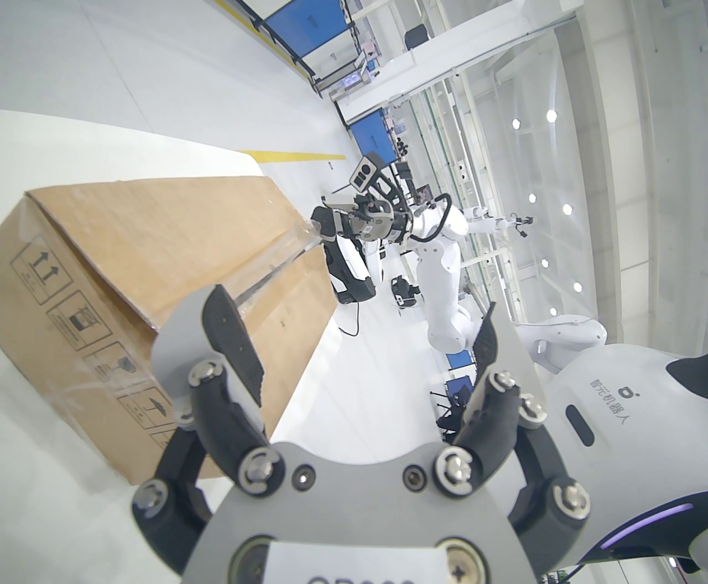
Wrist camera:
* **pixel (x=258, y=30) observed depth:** 2.9 m
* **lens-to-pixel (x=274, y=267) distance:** 0.3 m
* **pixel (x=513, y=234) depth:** 6.2 m
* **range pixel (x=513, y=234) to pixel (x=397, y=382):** 4.9 m
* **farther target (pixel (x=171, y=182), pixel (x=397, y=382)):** pixel (x=397, y=382)
